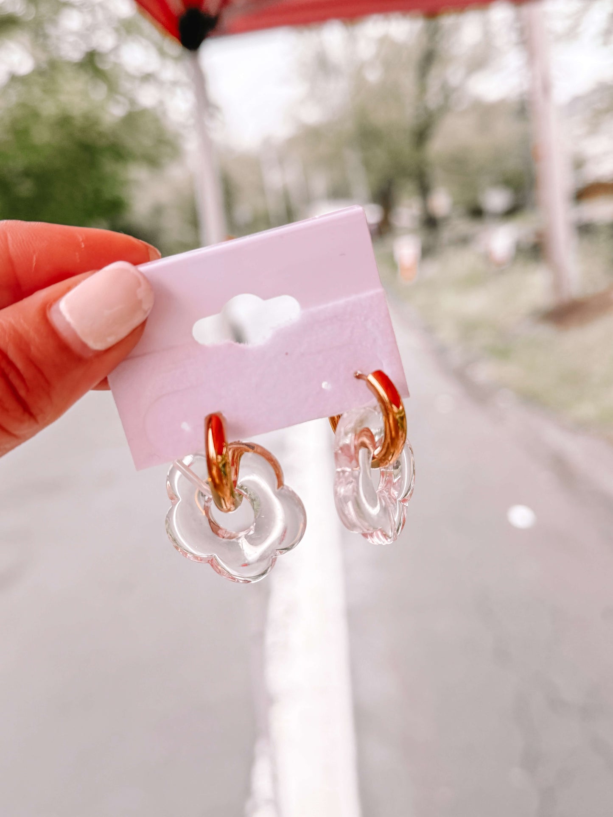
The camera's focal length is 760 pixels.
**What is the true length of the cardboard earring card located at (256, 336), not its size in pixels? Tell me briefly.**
close to 5.1 centimeters

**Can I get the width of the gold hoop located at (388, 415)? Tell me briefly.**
1.6 centimeters or so.

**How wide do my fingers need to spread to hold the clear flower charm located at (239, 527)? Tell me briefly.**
Somewhere near 2.4 centimeters.

